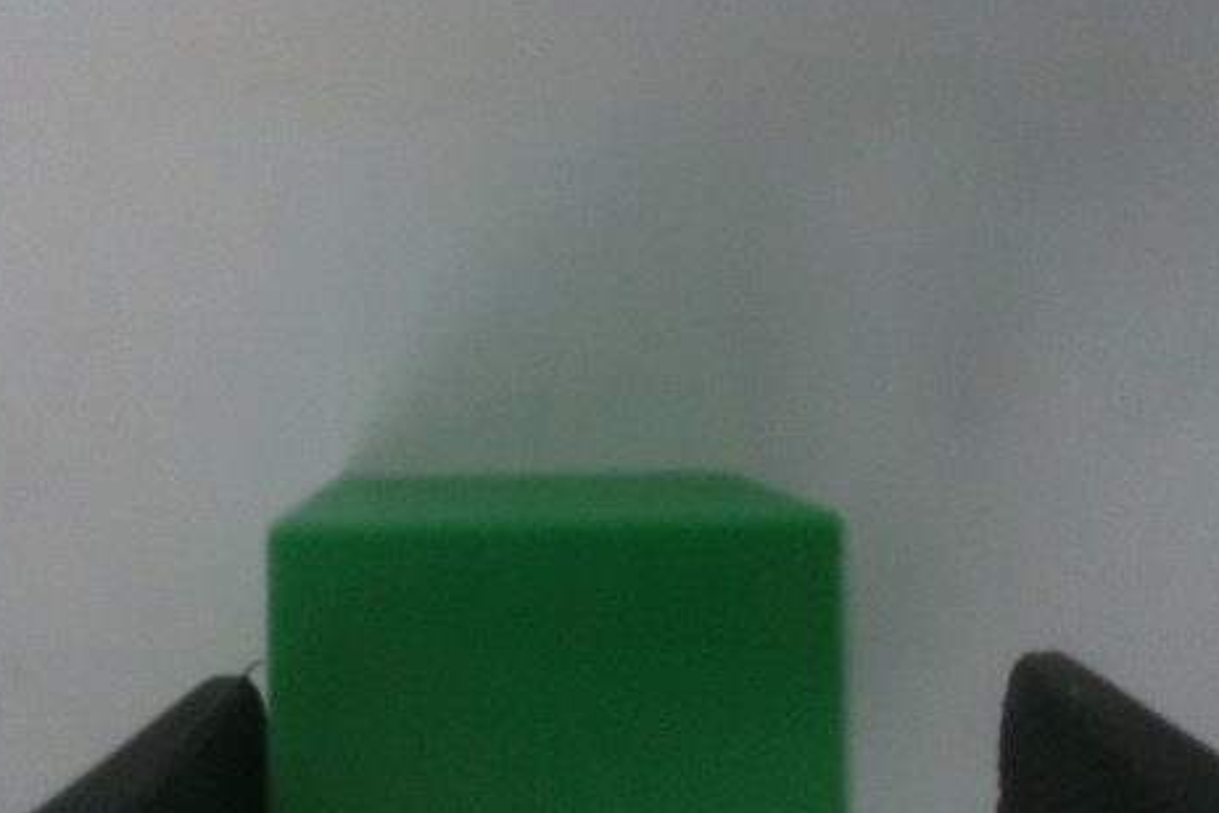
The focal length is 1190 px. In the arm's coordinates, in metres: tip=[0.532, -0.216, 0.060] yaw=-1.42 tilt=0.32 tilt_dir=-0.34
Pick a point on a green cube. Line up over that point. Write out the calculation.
Green cube: pixel (555, 692)
Spot straight below the gripper: (635, 760)
Offset right in the image ≈ -0.009 m
Offset up in the image ≈ 0.010 m
Image right, in the arm's axes = (cos(yaw), sin(yaw)) = (cos(-1.42), sin(-1.42)) = (0.150, -0.989)
Image up, in the arm's axes = (-sin(yaw), cos(yaw)) = (0.989, 0.150)
Move = offset right × image right + offset up × image up = -0.009 × (0.150, -0.989) + 0.010 × (0.989, 0.150) = (0.009, 0.010) m
Goal = tip + move = (0.532, -0.216) + (0.009, 0.010) = (0.541, -0.206) m
Distance to move = √(0.009² + 0.010²) = 0.013 m
Lined up to begin with (within 0.02 m)? 0.013 < 0.02, so yes
